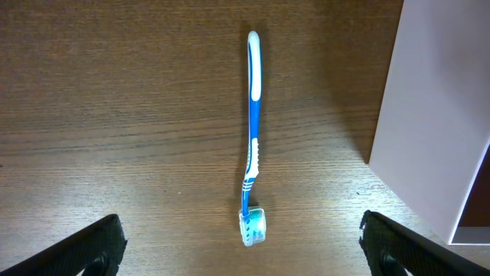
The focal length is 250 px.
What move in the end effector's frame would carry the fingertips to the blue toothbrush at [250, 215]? Right 0.5 centimeters; down 9.4 centimeters; forward 10.7 centimeters.
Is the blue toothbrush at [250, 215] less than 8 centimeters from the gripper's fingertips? No.
